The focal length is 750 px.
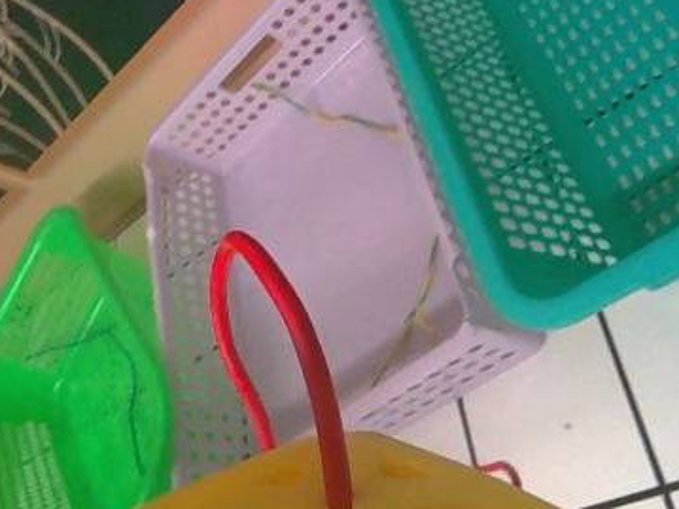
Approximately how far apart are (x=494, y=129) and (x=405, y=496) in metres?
0.346

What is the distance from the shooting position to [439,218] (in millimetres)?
392

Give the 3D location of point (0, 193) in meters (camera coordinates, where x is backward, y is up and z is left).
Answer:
(-0.807, 0.066, 0.372)

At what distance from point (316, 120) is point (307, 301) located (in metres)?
0.155

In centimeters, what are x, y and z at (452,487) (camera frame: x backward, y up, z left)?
(-7.7, -2.3, -1.1)

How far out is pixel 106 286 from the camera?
59.9cm

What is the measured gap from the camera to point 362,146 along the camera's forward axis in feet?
1.866

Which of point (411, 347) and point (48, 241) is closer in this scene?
point (411, 347)

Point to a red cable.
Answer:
(314, 371)

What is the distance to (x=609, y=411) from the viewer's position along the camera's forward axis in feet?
1.269

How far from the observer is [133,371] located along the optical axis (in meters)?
0.711

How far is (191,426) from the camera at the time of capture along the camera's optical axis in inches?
20.65

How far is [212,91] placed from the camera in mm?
624

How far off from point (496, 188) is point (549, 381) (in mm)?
118

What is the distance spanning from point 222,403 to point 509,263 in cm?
29.5

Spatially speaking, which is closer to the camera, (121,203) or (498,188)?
(498,188)

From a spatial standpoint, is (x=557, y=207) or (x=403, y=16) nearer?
(x=557, y=207)

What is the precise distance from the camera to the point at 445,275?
48.1 centimetres

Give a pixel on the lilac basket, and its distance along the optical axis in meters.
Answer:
[203,144], 0.671 meters
